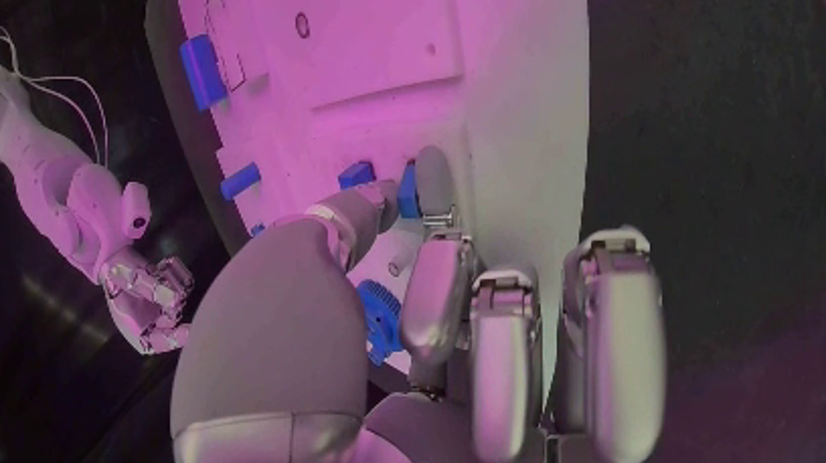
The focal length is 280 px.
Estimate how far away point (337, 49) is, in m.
0.130
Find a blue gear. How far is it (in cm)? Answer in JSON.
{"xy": [381, 308], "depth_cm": 21.2}
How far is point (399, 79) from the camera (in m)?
0.119
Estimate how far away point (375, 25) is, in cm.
11.2
